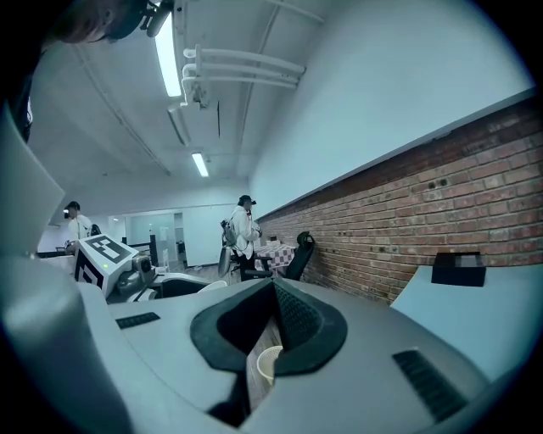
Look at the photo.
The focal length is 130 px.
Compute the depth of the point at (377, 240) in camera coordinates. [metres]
0.759
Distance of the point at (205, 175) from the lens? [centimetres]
342.6
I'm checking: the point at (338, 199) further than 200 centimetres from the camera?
No
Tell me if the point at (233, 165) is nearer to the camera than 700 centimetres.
Yes
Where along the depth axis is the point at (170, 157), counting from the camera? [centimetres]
281.9
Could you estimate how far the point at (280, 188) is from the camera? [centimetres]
199.3
